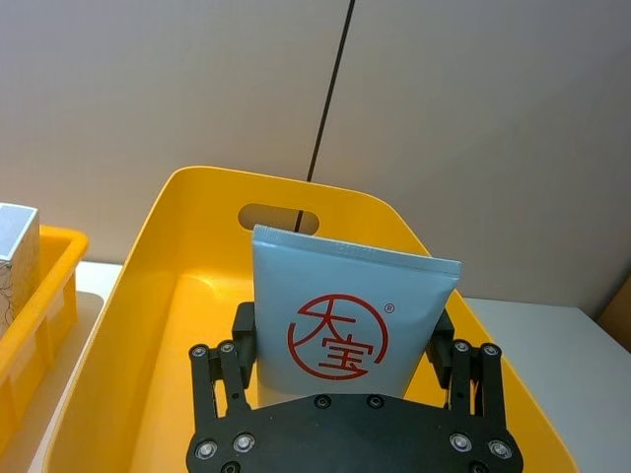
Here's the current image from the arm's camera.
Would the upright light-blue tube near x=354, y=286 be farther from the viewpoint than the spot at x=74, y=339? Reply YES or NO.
NO
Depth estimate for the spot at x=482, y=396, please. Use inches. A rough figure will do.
approximately 5 in
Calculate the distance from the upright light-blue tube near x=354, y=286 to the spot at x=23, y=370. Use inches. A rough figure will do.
approximately 8 in
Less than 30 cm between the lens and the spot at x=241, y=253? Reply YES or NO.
NO
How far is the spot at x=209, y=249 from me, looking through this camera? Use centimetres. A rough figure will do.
approximately 38 cm
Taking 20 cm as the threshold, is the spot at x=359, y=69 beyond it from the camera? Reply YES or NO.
YES
